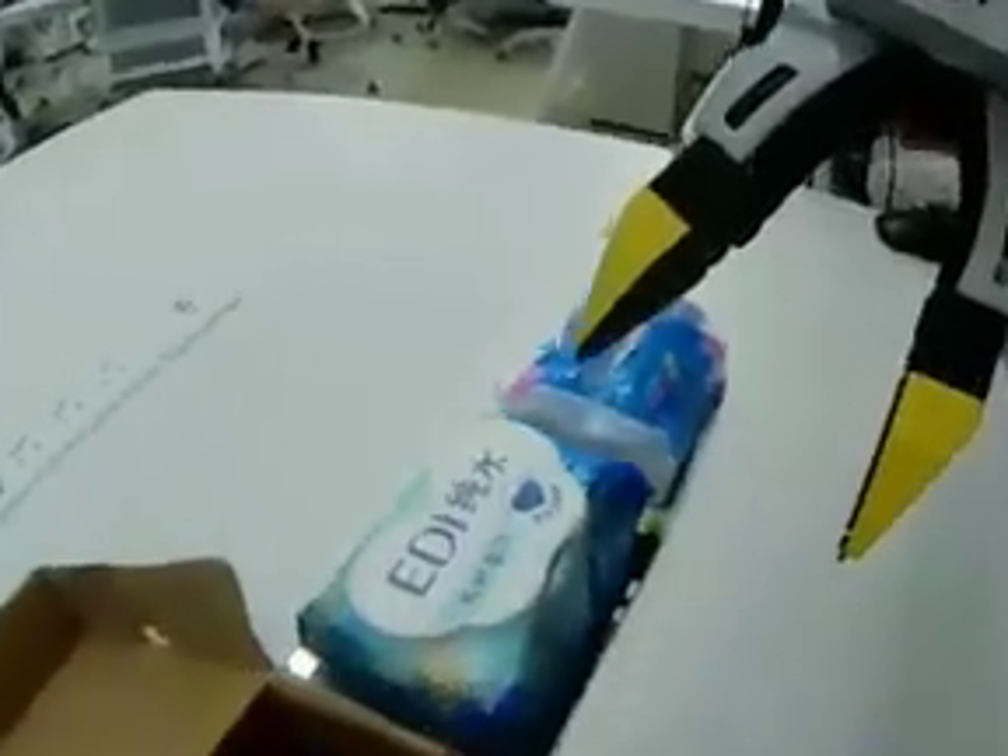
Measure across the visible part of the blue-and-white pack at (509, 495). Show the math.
Actual span: about 10.6 cm
Opposite edges: (430, 456), (637, 560)
Apparent span = sqrt((637 - 430)^2 + (560 - 456)^2) = 232 px
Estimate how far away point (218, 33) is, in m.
2.272
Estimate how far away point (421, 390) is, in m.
0.448
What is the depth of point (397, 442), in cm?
41.6
